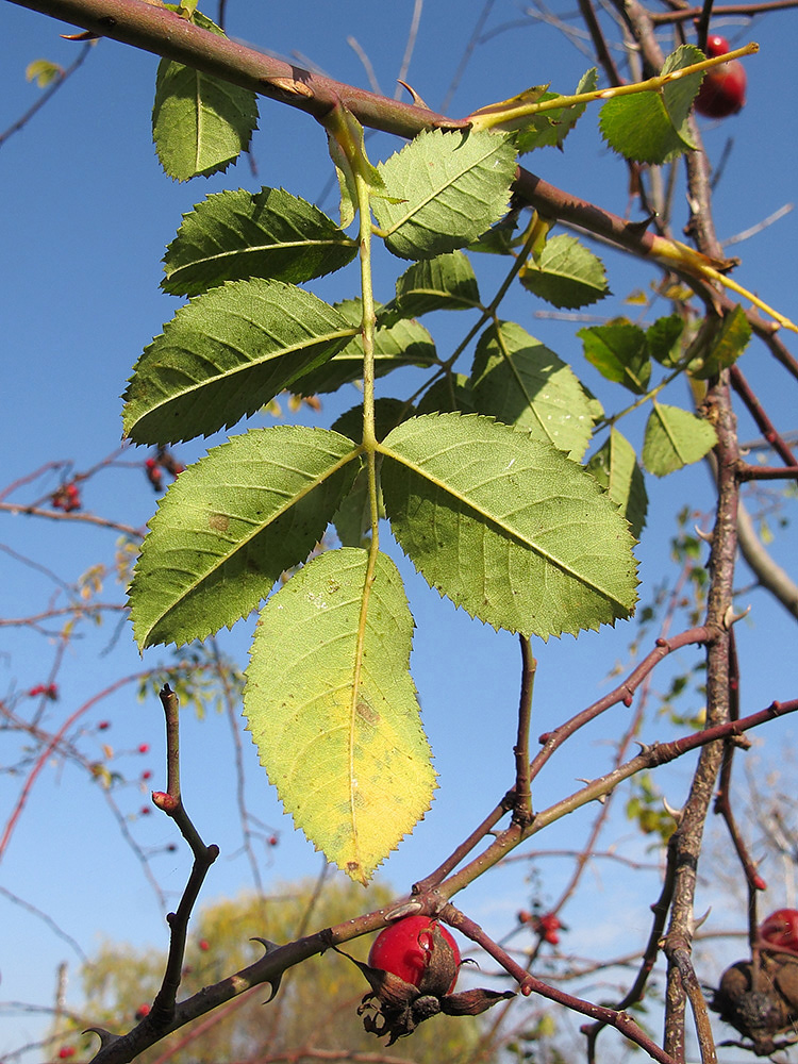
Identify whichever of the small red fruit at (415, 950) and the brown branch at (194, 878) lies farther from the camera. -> The small red fruit
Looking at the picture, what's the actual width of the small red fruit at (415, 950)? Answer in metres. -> 0.012 m
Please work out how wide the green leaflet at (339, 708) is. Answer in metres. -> 0.019 m
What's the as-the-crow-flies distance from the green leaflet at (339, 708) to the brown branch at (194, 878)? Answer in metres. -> 0.026 m
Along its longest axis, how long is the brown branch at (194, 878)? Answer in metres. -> 0.039 m
